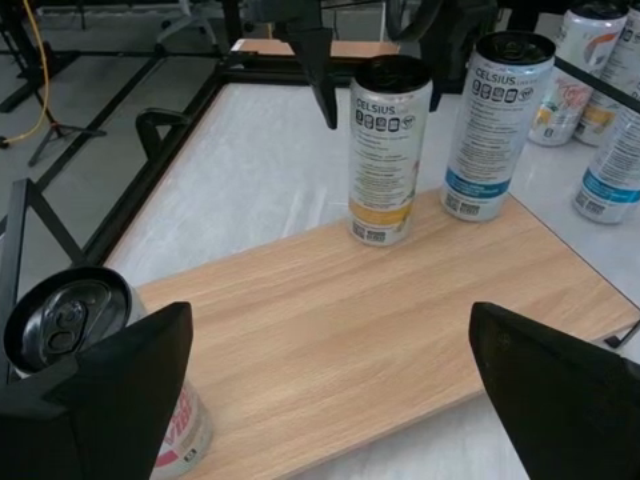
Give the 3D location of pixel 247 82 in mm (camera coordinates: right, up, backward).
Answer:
(-125, 269, -730)

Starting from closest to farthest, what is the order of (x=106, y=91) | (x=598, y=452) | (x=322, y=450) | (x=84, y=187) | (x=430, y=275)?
(x=598, y=452) < (x=322, y=450) < (x=430, y=275) < (x=84, y=187) < (x=106, y=91)

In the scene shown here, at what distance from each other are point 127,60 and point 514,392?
332.0cm

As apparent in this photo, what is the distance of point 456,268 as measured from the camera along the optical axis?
0.39m

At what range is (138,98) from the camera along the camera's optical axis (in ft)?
8.17

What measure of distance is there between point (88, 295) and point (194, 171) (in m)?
0.41

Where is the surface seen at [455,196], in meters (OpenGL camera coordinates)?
(0.124, 0.040, -0.410)

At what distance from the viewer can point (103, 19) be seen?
3400mm

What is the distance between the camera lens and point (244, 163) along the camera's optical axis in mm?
579

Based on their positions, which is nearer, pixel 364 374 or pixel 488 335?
pixel 488 335

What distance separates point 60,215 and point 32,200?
5.898 ft

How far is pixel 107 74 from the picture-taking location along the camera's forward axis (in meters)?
2.74

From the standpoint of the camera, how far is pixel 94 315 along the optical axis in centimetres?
18.0

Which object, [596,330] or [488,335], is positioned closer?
[488,335]

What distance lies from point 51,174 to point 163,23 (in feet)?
6.12

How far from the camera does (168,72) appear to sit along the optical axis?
268.8cm

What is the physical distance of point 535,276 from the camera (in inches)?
14.91
